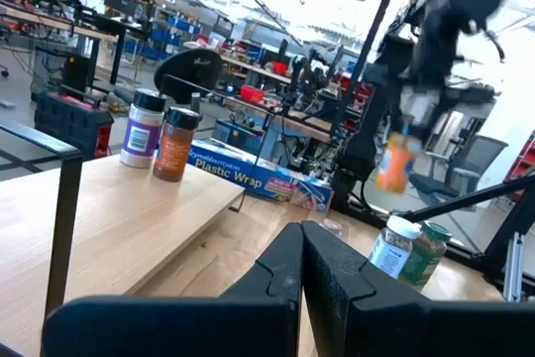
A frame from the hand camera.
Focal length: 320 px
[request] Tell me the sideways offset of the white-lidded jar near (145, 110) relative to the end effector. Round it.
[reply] Left by 19cm.
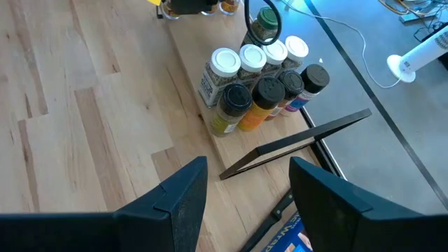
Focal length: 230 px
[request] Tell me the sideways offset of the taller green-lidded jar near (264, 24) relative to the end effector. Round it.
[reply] Right by 5cm.
